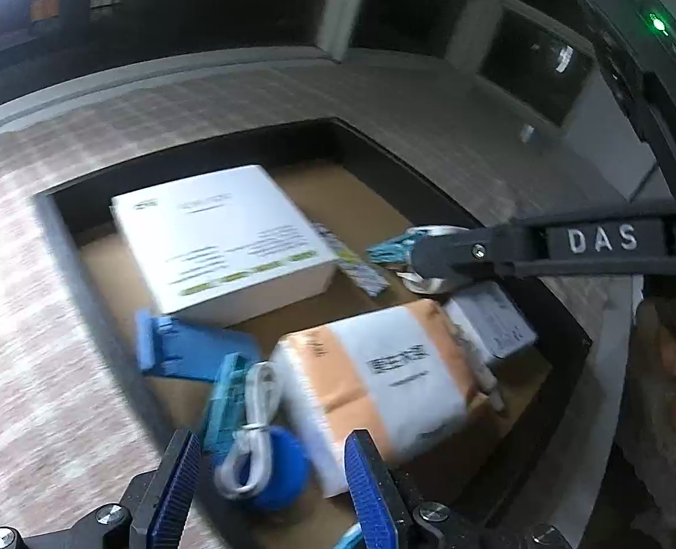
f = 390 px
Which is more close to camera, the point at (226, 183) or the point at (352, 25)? The point at (226, 183)
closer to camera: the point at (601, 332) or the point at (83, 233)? The point at (83, 233)
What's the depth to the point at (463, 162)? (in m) 0.582 m
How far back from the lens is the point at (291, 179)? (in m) 0.387 m
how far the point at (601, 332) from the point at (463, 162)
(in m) 0.325 m
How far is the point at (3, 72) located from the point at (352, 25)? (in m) 0.706 m
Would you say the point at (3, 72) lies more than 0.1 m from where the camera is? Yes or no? Yes
